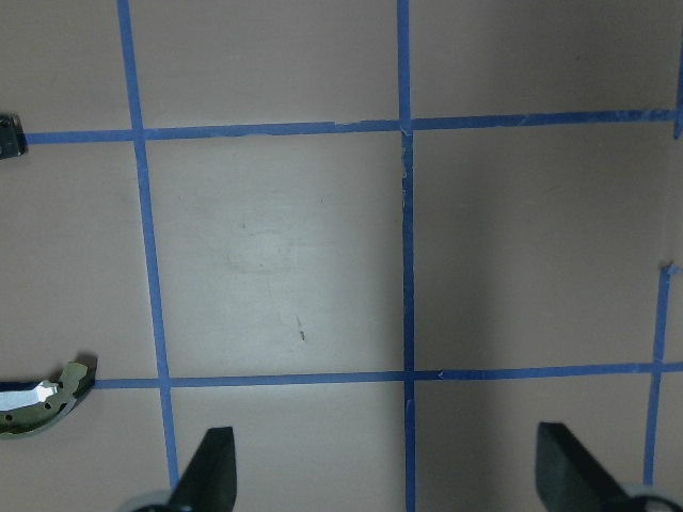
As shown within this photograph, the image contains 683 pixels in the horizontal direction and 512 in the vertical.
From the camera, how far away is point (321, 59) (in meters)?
0.431

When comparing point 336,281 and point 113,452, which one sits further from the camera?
point 113,452

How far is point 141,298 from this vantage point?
473 mm

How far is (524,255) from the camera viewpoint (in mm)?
462

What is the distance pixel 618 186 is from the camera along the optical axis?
17.67 inches

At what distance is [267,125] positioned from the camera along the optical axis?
442 millimetres

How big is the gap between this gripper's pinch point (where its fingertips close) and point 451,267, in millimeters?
321

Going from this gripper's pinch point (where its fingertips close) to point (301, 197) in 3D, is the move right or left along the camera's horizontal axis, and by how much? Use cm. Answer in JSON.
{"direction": "left", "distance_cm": 5.2}

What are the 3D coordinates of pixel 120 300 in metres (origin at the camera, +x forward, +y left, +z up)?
(0.474, 0.215, -0.041)

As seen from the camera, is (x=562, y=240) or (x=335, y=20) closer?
(x=335, y=20)

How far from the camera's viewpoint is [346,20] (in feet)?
1.392

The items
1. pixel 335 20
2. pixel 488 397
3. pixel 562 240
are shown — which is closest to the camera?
pixel 335 20

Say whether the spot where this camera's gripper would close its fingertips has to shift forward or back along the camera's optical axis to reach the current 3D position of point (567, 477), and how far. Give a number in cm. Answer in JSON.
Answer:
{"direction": "back", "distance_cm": 3.6}

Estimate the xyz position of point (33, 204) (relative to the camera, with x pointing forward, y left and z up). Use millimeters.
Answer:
(457, 288, 50)

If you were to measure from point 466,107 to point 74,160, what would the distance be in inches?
14.04

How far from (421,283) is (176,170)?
24.8 cm

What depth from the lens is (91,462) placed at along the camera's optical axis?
1.664ft

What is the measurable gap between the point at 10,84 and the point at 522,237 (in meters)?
0.481

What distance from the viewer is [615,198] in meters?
0.451

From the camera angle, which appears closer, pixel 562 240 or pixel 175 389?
pixel 562 240

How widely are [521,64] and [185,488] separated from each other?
1.413 ft

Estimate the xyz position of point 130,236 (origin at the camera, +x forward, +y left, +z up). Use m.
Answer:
(0.462, 0.199, 0.020)

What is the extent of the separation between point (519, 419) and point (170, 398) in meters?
0.349

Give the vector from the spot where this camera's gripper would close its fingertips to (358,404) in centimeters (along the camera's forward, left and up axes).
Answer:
(33.2, -0.1, -8.9)

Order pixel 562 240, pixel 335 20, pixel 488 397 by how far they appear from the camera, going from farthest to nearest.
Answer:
1. pixel 488 397
2. pixel 562 240
3. pixel 335 20

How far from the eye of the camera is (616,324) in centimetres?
47.4

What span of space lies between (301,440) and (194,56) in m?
0.377
